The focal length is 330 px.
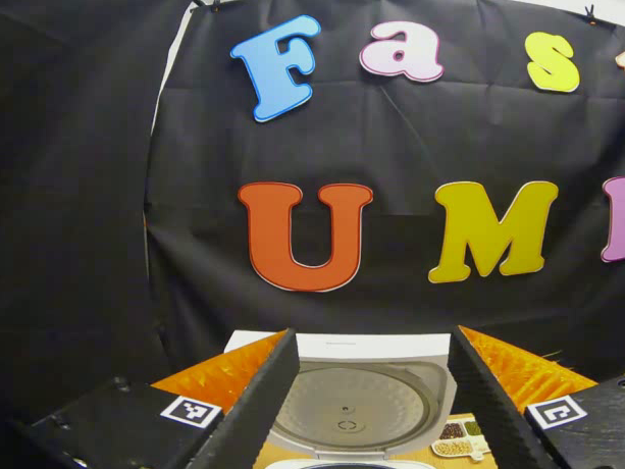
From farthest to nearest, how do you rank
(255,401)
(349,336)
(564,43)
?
(564,43) > (349,336) > (255,401)

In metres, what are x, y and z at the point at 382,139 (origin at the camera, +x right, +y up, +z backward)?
(0.156, 0.247, -0.700)

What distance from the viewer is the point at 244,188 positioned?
74.8cm

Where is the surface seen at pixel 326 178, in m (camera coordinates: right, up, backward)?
(0.031, 0.142, -0.726)

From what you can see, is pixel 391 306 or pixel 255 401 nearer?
pixel 255 401

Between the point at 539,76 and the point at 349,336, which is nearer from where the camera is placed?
the point at 349,336

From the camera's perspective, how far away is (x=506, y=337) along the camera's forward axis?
2.337 ft

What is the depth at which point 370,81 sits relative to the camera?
693 millimetres

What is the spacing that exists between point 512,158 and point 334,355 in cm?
66.5

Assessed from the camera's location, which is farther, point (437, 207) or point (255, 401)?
point (437, 207)

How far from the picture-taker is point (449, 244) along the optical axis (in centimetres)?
70.7

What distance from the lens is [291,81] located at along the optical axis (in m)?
0.725

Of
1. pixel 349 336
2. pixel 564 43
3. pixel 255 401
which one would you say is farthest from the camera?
pixel 564 43

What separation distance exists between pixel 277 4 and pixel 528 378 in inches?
41.48

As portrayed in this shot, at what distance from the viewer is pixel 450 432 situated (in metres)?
0.525

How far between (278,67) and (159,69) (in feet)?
1.132

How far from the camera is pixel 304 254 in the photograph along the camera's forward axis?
0.748 m

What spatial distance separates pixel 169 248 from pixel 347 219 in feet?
1.450

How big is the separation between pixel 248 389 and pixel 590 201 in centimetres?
91.3

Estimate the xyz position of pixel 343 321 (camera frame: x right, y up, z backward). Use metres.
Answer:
(0.064, -0.235, -0.746)

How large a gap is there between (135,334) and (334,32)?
1014mm

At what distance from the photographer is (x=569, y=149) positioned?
0.600 meters

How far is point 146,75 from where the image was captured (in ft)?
2.242
